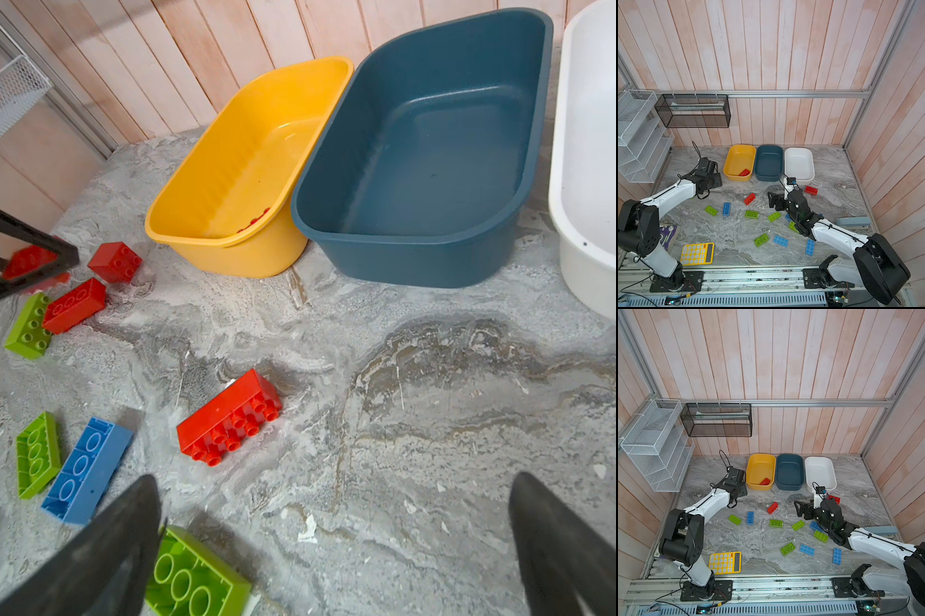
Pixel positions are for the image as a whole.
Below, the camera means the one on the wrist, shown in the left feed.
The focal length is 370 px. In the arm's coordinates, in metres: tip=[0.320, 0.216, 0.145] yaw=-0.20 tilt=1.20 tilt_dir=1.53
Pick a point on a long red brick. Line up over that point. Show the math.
Long red brick: pixel (230, 416)
Where the gripper would land: (440, 559)
Error right in the picture ≈ -0.122 m
Error up in the picture ≈ 0.075 m
Picture right, in the arm's axes = (cos(yaw), sin(yaw)) = (cos(-0.20), sin(-0.20)) = (0.980, -0.199)
Picture up, in the arm's axes = (-sin(yaw), cos(yaw)) = (0.199, 0.980)
Move = error right × picture right + error up × picture up = -0.122 × (0.980, -0.199) + 0.075 × (0.199, 0.980) = (-0.105, 0.098) m
Target = tip + move = (0.320, 0.216) + (-0.105, 0.098) = (0.215, 0.314) m
Distance to move = √((-0.105)² + 0.098²) = 0.144 m
Lined up to begin with (within 0.02 m)? 0.144 ≥ 0.02, so no
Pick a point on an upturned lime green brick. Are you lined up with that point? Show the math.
Upturned lime green brick: pixel (195, 581)
Where the gripper would land: (440, 559)
Error right in the picture ≈ -0.135 m
Error up in the picture ≈ -0.008 m
Picture right, in the arm's axes = (cos(yaw), sin(yaw)) = (cos(-0.20), sin(-0.20)) = (0.980, -0.199)
Picture up, in the arm's axes = (-sin(yaw), cos(yaw)) = (0.199, 0.980)
Move = error right × picture right + error up × picture up = -0.135 × (0.980, -0.199) + (-0.008) × (0.199, 0.980) = (-0.134, 0.019) m
Target = tip + move = (0.320, 0.216) + (-0.134, 0.019) = (0.186, 0.235) m
Distance to move = √((-0.134)² + 0.019²) = 0.135 m
Lined up (within 0.02 m)? 0.135 ≥ 0.02, so no
